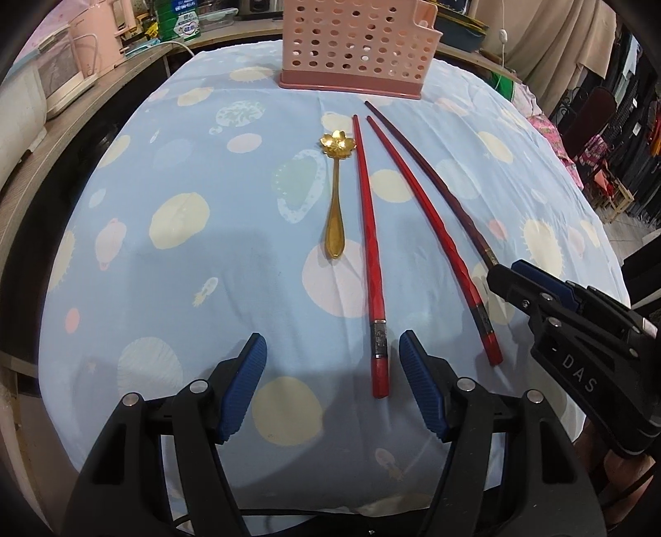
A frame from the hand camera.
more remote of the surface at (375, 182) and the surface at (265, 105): The surface at (265, 105).
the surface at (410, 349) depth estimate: 0.102 metres.
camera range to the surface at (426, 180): 0.187 metres.
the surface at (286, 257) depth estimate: 0.145 metres.
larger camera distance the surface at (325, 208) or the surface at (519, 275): The surface at (325, 208).
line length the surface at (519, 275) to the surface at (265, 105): 0.269 metres.
